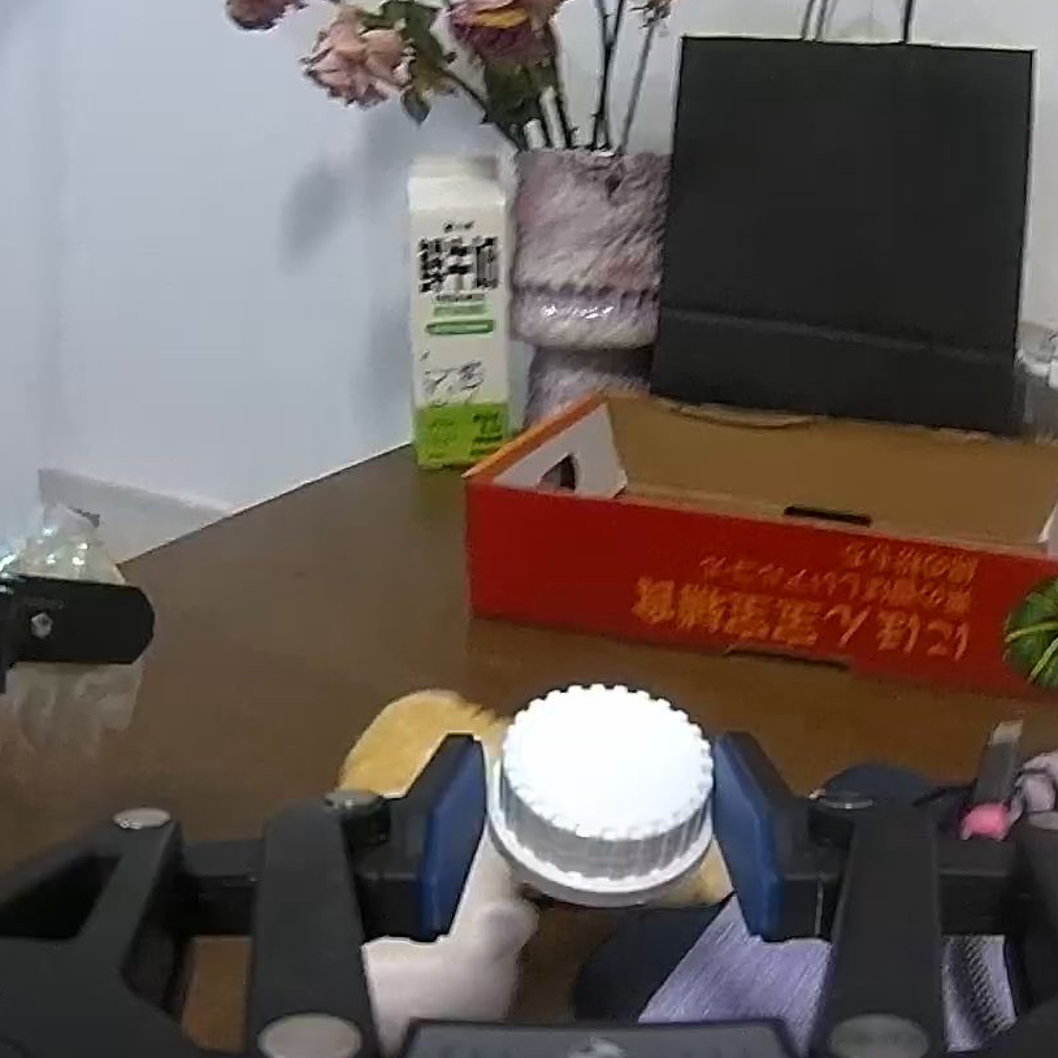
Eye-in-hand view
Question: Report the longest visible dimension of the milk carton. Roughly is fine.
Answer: 24 centimeters

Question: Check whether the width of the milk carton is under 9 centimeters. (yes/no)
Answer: Yes

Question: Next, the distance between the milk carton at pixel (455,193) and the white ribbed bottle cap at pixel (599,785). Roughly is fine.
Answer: 63 centimeters

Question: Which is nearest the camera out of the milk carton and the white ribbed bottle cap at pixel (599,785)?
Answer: The white ribbed bottle cap

